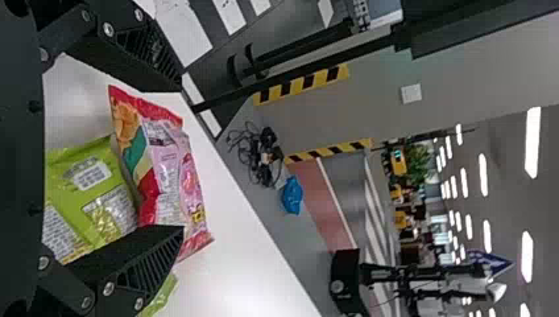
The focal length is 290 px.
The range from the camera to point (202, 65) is 181 cm.
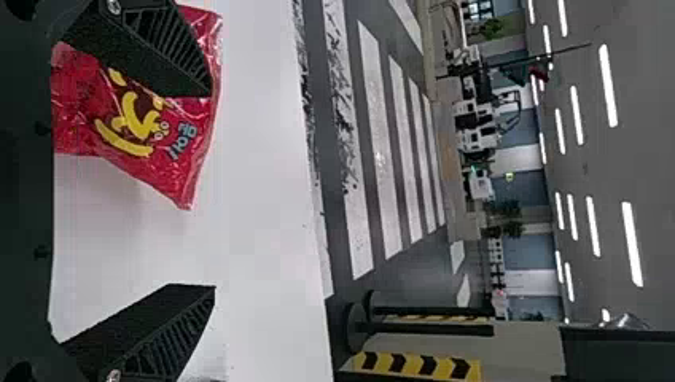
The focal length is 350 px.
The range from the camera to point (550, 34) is 840 cm.
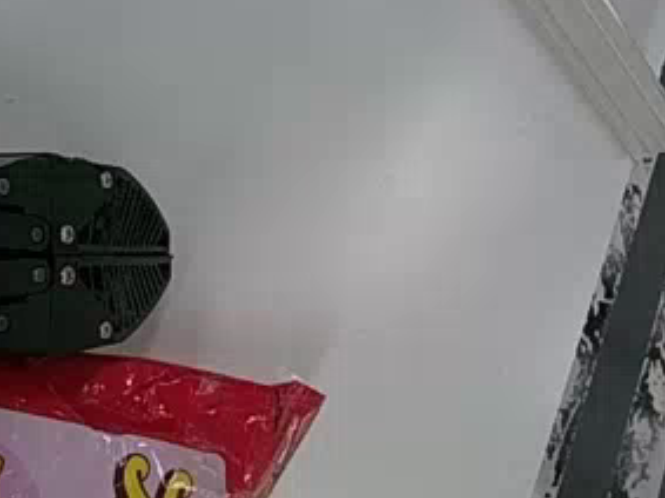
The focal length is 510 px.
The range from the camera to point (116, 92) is 20 cm.
